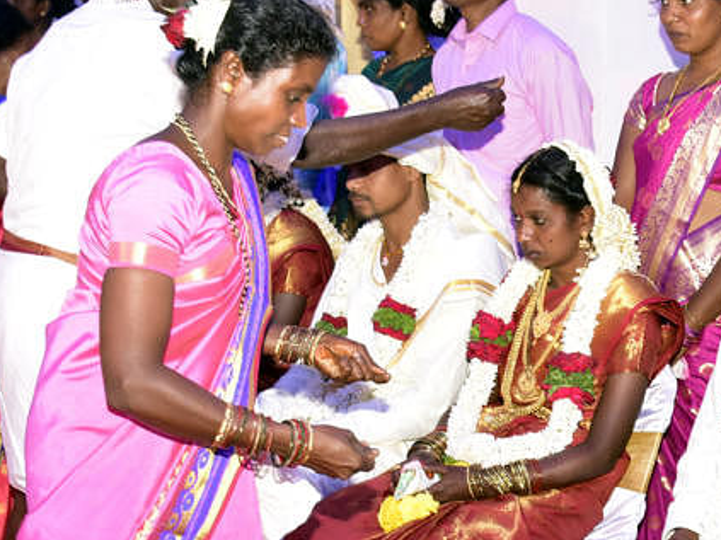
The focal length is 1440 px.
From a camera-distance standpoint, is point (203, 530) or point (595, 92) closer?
point (203, 530)

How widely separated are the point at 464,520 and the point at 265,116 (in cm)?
128

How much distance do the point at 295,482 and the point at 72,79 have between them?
46.0 inches

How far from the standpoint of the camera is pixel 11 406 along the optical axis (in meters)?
3.94

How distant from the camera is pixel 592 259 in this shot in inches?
148

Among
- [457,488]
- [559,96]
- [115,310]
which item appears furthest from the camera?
[559,96]

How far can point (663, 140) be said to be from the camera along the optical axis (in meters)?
4.20

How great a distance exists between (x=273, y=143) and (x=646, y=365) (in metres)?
1.26

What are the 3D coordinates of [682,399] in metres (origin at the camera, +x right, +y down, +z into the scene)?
(0.92, 0.37, 4.06)

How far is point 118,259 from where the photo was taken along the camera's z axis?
256 cm

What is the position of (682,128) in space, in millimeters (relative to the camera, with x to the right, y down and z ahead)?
(939, -413, 4158)

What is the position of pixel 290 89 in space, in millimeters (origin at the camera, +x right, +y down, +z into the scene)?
(-125, -330, 2692)

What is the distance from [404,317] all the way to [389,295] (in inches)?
4.8

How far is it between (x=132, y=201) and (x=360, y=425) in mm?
1663

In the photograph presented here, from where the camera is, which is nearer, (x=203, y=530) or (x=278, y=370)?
(x=203, y=530)

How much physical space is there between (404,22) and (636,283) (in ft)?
5.97

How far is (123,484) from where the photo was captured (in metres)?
2.70

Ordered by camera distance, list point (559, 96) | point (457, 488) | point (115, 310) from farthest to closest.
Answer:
1. point (559, 96)
2. point (457, 488)
3. point (115, 310)

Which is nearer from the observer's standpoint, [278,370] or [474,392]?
[474,392]

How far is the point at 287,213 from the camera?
4.97m

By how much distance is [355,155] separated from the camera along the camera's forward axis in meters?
3.63

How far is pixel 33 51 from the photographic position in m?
3.91

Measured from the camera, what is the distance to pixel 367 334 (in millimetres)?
4381
